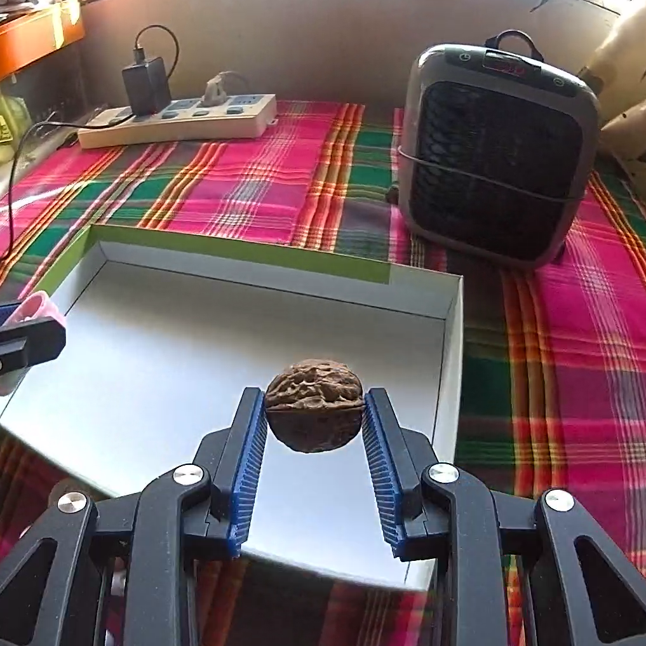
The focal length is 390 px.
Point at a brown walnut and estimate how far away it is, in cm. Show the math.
Location: (315, 413)
Endpoints: (266, 409), (363, 402)
Apparent size = sqrt((363 - 266)^2 + (409 - 402)^2) = 97 px
Actual size: about 2.8 cm
Distance = focal length * actual size / apparent size = 390 * 2.8 / 97 = 11.3 cm
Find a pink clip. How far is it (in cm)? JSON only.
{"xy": [37, 306], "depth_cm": 14.4}
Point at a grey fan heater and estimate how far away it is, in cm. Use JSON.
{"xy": [498, 149], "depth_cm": 18.5}
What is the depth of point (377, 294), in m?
0.212
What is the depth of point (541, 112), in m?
0.159
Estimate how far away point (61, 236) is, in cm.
29.0
